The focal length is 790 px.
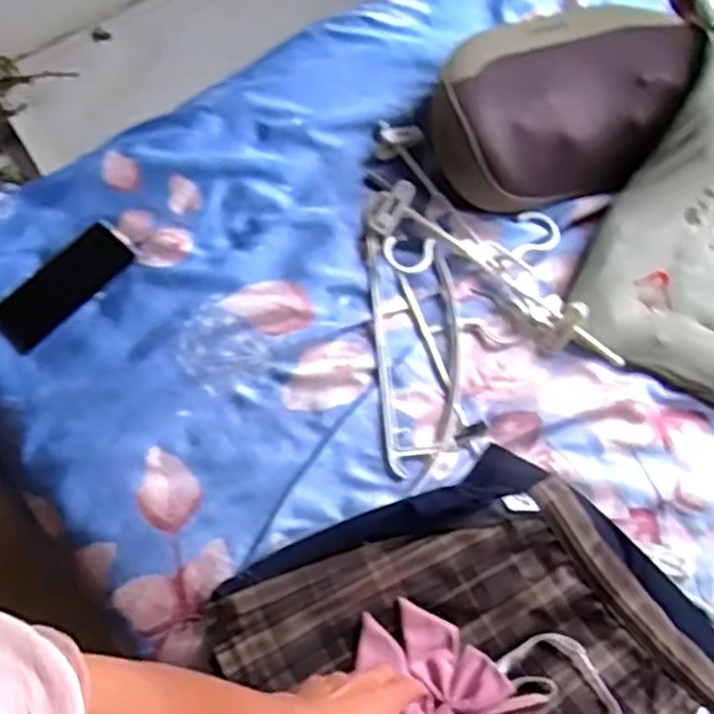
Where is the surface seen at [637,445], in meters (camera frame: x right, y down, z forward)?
(0.298, 0.094, 0.844)

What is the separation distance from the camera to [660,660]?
2.455 ft

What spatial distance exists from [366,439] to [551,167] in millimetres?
365

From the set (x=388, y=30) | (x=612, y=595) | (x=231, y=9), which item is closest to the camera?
(x=612, y=595)

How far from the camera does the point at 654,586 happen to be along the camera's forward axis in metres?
0.788

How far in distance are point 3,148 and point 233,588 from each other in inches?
44.32

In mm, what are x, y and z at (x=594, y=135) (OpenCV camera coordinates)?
(264, -246, 882)

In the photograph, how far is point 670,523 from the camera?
82.2cm

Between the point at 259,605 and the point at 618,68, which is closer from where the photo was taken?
the point at 259,605

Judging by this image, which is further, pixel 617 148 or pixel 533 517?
pixel 617 148

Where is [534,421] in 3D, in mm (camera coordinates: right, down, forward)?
(191, 69, 854)

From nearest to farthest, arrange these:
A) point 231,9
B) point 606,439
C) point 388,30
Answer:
1. point 606,439
2. point 388,30
3. point 231,9

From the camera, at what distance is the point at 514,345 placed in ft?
2.930

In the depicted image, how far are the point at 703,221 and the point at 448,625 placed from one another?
1.704 feet

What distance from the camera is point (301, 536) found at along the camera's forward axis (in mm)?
808

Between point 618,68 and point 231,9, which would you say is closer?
point 618,68

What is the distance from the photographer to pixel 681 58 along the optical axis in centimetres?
87.3

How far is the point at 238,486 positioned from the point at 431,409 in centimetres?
22.2

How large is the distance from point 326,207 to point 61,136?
34.32 inches

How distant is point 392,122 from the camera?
956 mm

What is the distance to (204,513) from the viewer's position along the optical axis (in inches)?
32.55

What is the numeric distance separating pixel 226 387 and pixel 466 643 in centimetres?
36.0

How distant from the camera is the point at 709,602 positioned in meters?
0.798
